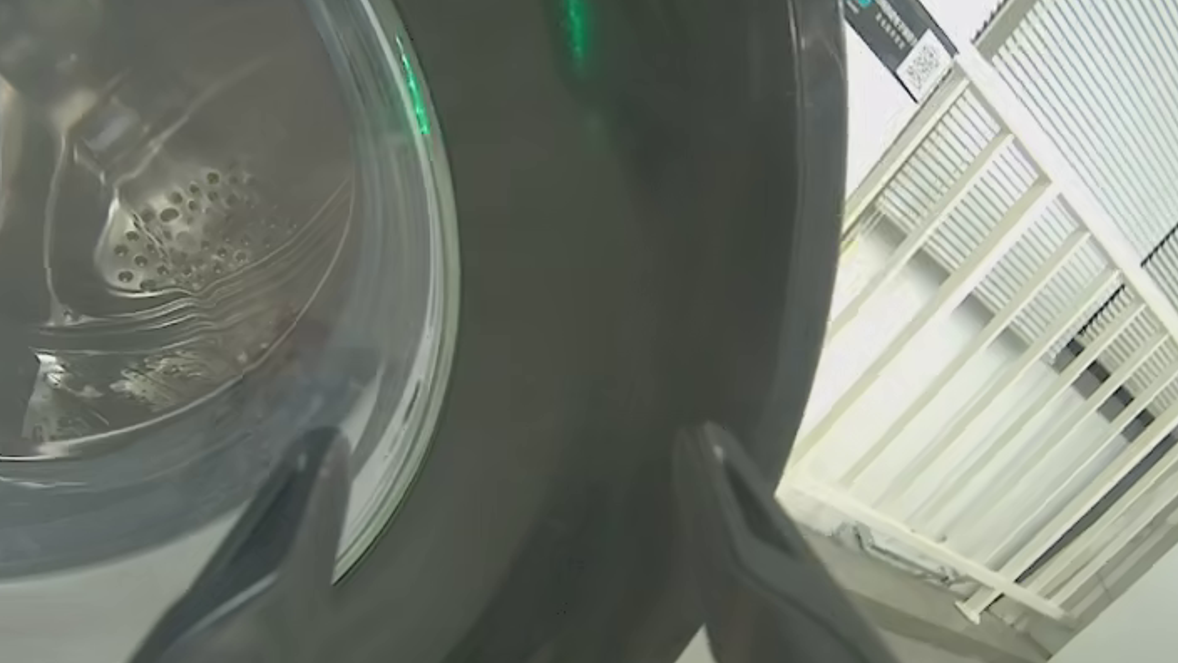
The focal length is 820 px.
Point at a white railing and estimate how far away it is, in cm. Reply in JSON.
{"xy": [1026, 412], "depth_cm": 186.8}
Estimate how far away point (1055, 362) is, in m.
1.81
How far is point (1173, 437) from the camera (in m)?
2.02
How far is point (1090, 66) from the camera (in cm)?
155.1
